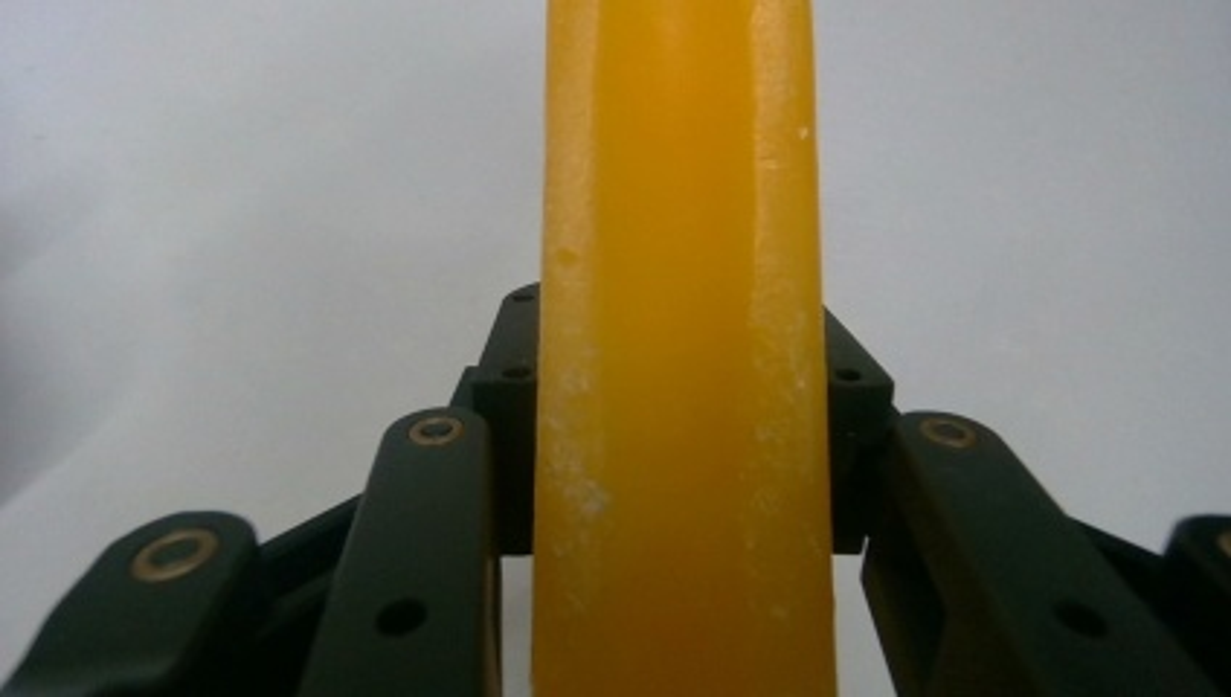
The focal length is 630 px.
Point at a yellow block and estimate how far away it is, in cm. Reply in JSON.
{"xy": [680, 498], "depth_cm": 7.1}
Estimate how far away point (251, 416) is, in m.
0.166
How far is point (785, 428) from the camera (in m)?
0.073
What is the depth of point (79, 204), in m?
0.174
